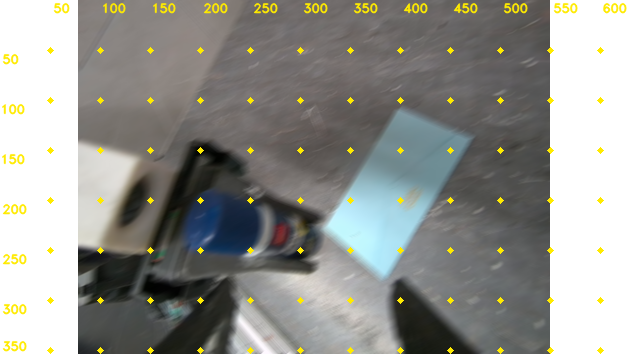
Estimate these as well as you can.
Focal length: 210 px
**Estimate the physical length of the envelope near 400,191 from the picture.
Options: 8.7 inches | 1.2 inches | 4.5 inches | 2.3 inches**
8.7 inches

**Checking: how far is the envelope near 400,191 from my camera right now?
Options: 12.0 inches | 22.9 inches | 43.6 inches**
12.0 inches

